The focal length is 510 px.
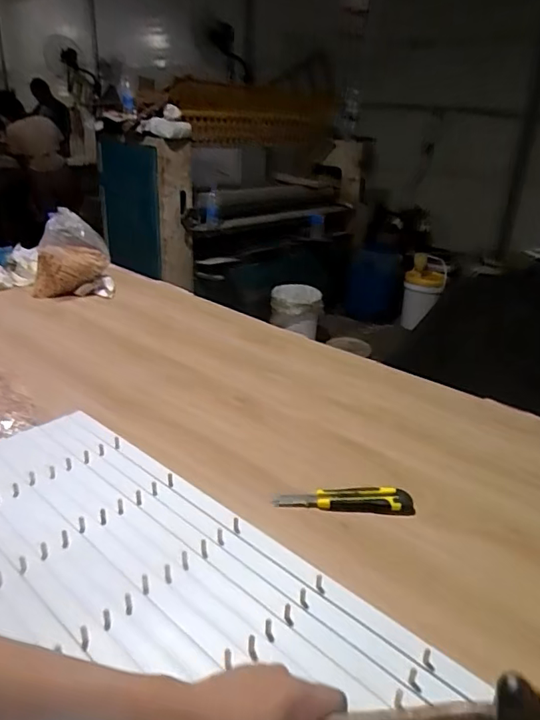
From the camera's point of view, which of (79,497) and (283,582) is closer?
(283,582)

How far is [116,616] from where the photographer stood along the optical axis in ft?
1.71

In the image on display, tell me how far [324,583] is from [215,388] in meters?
0.57

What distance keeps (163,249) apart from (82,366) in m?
1.57

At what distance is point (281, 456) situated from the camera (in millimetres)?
872

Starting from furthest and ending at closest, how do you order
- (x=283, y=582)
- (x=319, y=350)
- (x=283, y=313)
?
(x=283, y=313)
(x=319, y=350)
(x=283, y=582)

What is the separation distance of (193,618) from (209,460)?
33.4cm

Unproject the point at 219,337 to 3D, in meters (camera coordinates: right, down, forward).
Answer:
(-0.131, -0.060, 1.333)

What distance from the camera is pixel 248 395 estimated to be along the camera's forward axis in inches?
41.77

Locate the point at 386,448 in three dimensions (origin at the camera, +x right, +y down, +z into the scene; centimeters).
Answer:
(20.5, 15.6, 90.2)

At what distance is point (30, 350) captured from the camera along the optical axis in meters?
1.19

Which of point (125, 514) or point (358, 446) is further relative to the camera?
point (358, 446)

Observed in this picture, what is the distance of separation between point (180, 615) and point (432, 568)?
33.4 centimetres

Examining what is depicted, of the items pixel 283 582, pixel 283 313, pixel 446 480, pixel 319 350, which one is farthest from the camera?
pixel 283 313

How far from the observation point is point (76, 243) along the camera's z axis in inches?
60.43

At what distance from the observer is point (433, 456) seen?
873 mm

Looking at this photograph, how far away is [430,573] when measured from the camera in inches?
25.96

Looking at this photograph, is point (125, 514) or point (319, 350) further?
point (319, 350)

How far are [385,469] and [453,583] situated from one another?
219 mm

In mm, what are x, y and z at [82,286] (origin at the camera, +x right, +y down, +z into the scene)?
(-569, -222, 1545)

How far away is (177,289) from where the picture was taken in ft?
5.46

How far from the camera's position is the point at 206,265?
8.771ft

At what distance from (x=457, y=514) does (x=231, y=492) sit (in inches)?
13.24
